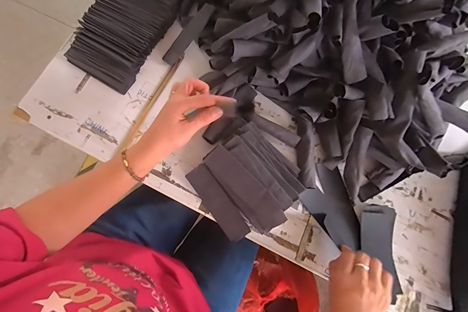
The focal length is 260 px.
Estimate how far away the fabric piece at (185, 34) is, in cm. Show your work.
Edges: (211, 5), (168, 64)
Actual span ≈ 15.4 cm
Apparent span = √((211 - 168)² + (64 - 5)²) = 73 px
Distance from the camera = focal length × actual span / apparent span = 260 × 15.4 / 73 = 54.8 cm
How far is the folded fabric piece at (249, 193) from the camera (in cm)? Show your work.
Edges: (209, 153), (280, 224)
Actual span ≈ 17.7 cm
Apparent span = √((280 - 209)² + (224 - 153)²) = 100 px
Distance from the camera = focal length × actual span / apparent span = 260 × 17.7 / 100 = 46.0 cm
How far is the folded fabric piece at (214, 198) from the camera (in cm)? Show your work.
Edges: (192, 170), (243, 237)
Actual span ≈ 15.6 cm
Apparent span = √((243 - 192)² + (237 - 170)²) = 84 px
Distance from the camera = focal length × actual span / apparent span = 260 × 15.6 / 84 = 48.3 cm
